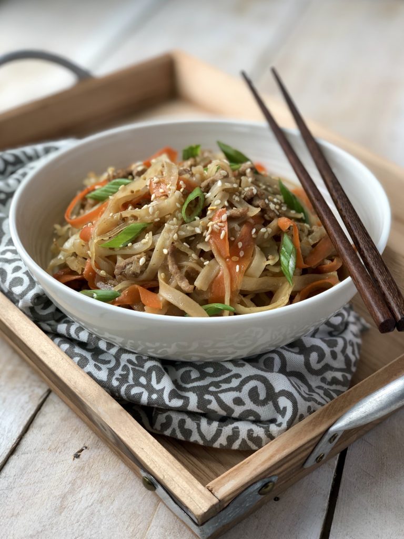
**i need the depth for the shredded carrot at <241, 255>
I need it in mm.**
about 472 mm

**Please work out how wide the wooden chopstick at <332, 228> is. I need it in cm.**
about 0.7 cm

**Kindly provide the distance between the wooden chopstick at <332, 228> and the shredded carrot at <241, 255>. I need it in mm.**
about 51 mm

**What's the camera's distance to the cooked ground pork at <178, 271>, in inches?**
about 18.4 in

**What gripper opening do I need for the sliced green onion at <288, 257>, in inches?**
about 0.3 in

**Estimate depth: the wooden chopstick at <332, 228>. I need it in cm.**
about 47.1 cm

